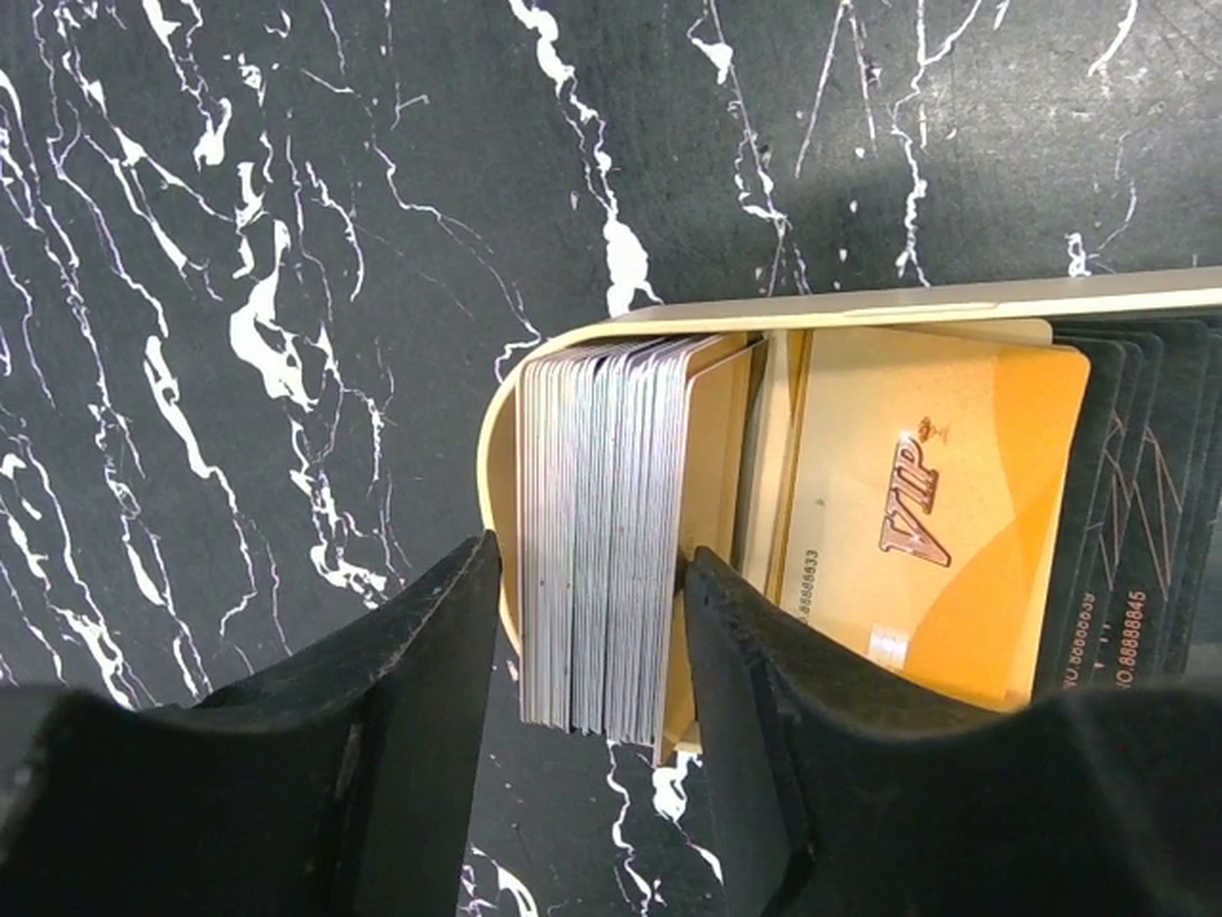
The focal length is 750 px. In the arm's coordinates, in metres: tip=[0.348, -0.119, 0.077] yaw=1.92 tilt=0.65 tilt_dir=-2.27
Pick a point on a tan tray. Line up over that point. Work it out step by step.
Tan tray: at (1165, 287)
Where the gripper would land: (587, 559)
Gap right in the image ≈ 0.095 m
Gap up in the image ≈ 0.054 m
Image right, in the arm's axes = (cos(yaw), sin(yaw)) = (cos(1.92), sin(1.92)) = (-0.342, 0.940)
Image up, in the arm's axes = (-sin(yaw), cos(yaw)) = (-0.940, -0.342)
Move = gap right · image right + gap up · image up = 0.095 · (-0.342, 0.940) + 0.054 · (-0.940, -0.342) = (-0.083, 0.071) m
New position = tip + move = (0.348, -0.119) + (-0.083, 0.071) = (0.265, -0.048) m
Distance to move = √((-0.083)² + 0.071²) = 0.109 m
Lined up to begin with (within 0.02 m)? 0.109 ≥ 0.02, so no
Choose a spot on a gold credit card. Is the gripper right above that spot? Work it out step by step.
Gold credit card: at (936, 438)
Where the gripper would land: (587, 559)
Gap right in the image ≈ 0.063 m
Gap up in the image ≈ 0.021 m
Image right, in the arm's axes = (cos(yaw), sin(yaw)) = (cos(1.92), sin(1.92)) = (-0.342, 0.940)
Image up, in the arm's axes = (-sin(yaw), cos(yaw)) = (-0.940, -0.342)
Move = gap right · image right + gap up · image up = 0.063 · (-0.342, 0.940) + 0.021 · (-0.940, -0.342) = (-0.041, 0.052) m
New position = tip + move = (0.348, -0.119) + (-0.041, 0.052) = (0.307, -0.067) m
Distance to move = √((-0.041)² + 0.052²) = 0.066 m
Lined up (within 0.02 m)? 0.066 ≥ 0.02, so no
